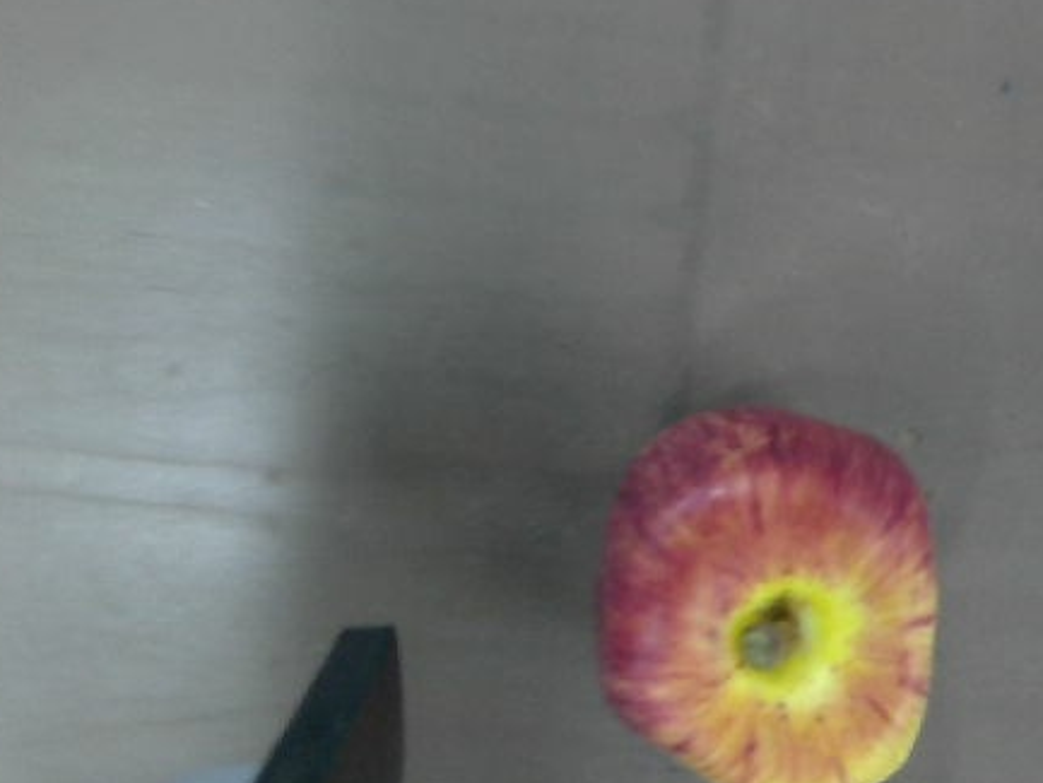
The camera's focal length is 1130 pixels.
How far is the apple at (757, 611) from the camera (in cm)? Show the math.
Real size ≈ 5.5 cm
Edge pixels: (600, 611), (935, 611)
Apparent size = 935 - 600 = 335 px
Depth = focal length × real size / apparent size = 1130 × 5.5 / 335 = 18.6 cm
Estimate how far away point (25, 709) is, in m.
0.242
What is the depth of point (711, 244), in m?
0.234
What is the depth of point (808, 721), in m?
0.181
